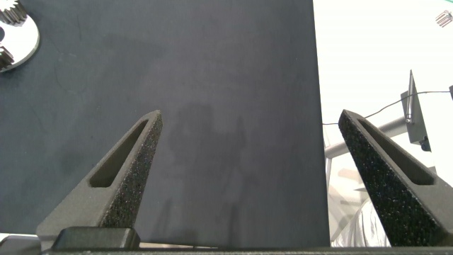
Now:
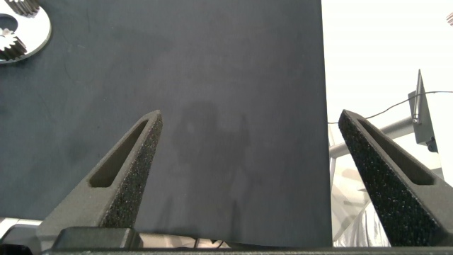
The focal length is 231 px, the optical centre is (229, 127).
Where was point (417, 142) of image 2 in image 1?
[411, 142]
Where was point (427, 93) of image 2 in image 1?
[419, 93]
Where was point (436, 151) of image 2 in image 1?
[429, 150]
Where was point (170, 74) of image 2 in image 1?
[163, 80]
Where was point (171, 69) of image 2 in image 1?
[165, 75]
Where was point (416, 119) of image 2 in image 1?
[409, 119]
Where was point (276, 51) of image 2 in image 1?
[269, 55]
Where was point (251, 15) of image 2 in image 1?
[244, 20]
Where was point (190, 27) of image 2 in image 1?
[183, 33]
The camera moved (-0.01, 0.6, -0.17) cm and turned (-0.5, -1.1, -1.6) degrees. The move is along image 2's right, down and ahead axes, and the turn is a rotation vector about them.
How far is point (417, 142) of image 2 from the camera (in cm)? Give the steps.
Match in image 1: (411, 142)
Lens distortion: small
Corrected for the turn = (411, 142) rotated by (0.5, 1.1, 1.6) degrees = (418, 145)
Disparity in y = 145 - 142 = 3 px, too small to triangulate
Depth ≈ 61.2 cm
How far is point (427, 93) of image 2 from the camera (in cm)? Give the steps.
Match in image 1: (419, 93)
Lens distortion: small
Corrected for the turn = (419, 93) rotated by (0.5, 1.1, 1.6) degrees = (428, 96)
Disparity in y = 96 - 93 = 3 px, too small to triangulate
Depth ≈ 58.4 cm
